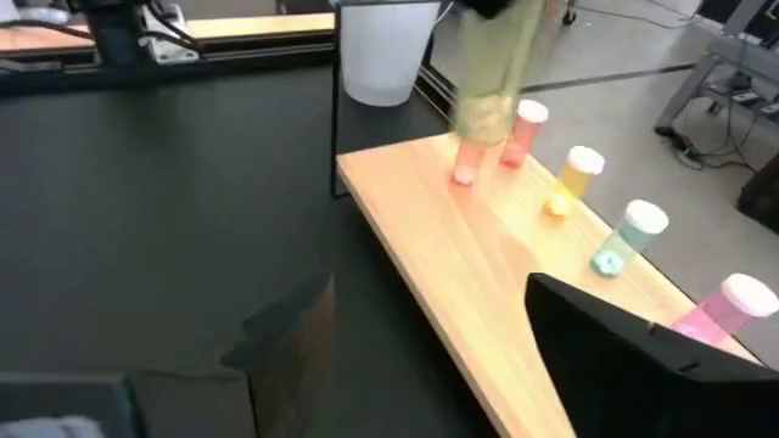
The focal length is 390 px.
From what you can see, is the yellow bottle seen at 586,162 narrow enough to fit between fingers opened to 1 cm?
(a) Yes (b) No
(b) No
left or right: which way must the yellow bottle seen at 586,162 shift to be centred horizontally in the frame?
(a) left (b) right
(a) left
